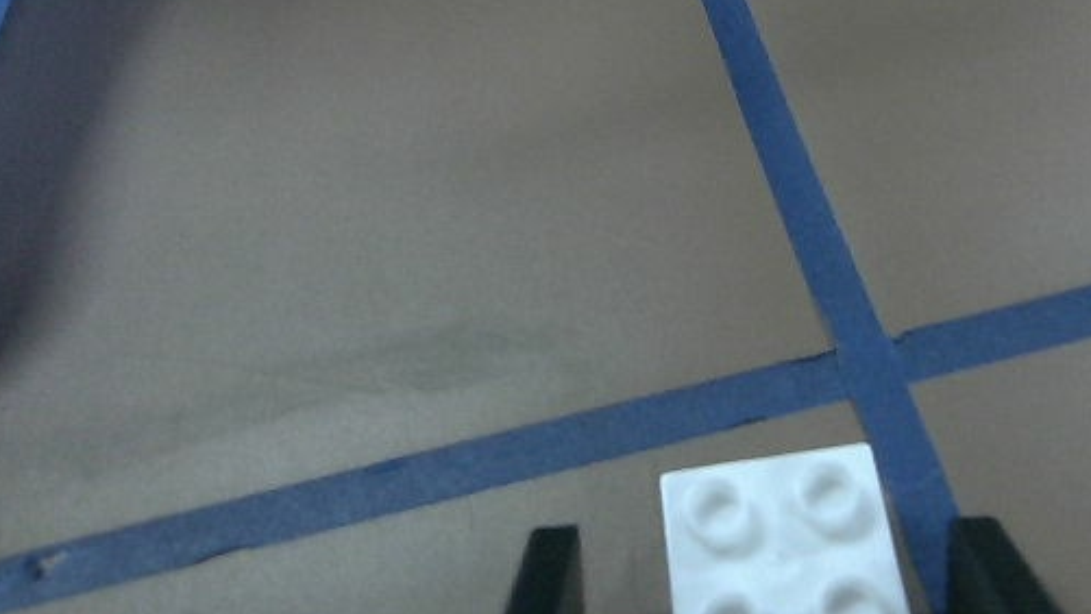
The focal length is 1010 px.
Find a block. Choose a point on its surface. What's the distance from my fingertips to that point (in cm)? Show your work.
Where the fingertips would meet: at (760, 580), depth ≈ 16.0 cm
Block: at (791, 606), depth ≈ 13.6 cm
Forward = object depth − fingertip depth = 13.6 − 16.0 = -2.4 cm
Right of the fingertips ≈ 0.2 cm
Down from the fingertips ≈ -0.5 cm
Total distance = √(forward² + right² + down²) = √((-2.4)² + 0.2² + (-0.5)²) = 2.5 cm
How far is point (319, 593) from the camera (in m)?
0.165
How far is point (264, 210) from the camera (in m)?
0.217
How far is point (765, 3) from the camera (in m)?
0.240
